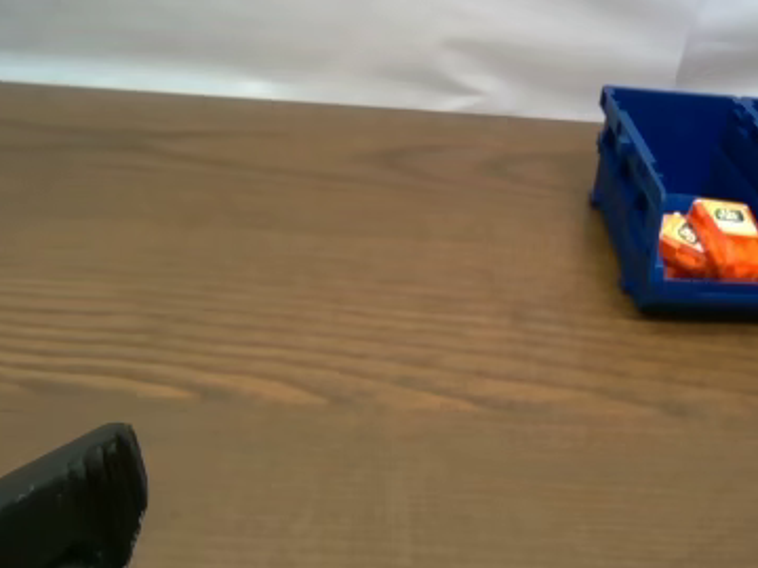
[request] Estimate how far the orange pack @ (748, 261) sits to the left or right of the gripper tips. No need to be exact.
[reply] Roughly 14 cm to the right for the orange pack @ (748, 261).
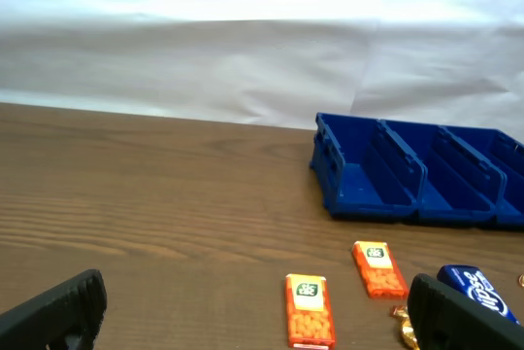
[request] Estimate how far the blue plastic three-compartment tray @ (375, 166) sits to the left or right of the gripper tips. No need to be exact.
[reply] Roughly 16 cm to the right for the blue plastic three-compartment tray @ (375, 166).
